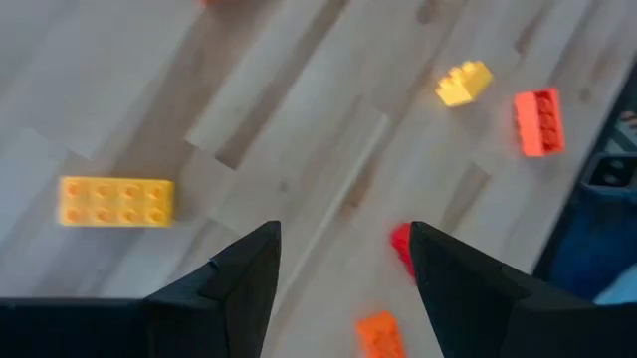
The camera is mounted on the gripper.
What's the spacing between the jaw tips and the small yellow block, in centimetres?
22.6

What lateral offset do the fingertips have to make up to be aligned with the yellow brick, in centimetres? Positive means right.
-14.3

Along the line the hand is pointing, how far ahead of the fingertips does the yellow brick lie, in centimetres?
9.4

